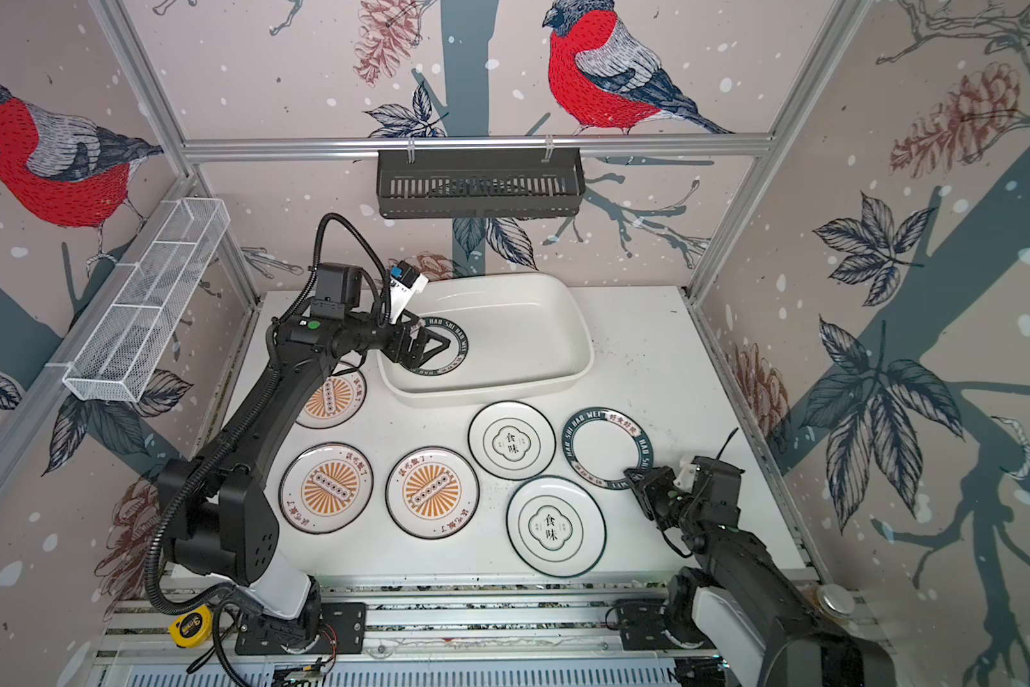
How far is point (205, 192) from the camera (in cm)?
102.0
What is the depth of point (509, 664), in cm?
72.0
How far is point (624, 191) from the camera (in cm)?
105.3
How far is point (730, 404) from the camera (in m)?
1.025
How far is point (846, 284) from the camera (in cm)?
76.8
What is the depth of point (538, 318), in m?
1.176
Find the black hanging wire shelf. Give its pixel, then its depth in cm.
(434, 183), 95.7 cm
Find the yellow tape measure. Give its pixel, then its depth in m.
(193, 628), 0.734 m
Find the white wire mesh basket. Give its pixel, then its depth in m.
(116, 363), 0.712 m
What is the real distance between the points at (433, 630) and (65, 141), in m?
0.954
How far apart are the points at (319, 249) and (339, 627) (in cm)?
59.6
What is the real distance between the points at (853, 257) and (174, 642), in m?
1.245
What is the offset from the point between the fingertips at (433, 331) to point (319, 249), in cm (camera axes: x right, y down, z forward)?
-15.3, -11.3, -15.7
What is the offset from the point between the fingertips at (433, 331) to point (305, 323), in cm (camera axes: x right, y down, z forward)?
-15.9, -0.9, -20.1
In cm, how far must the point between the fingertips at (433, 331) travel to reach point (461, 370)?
27.7
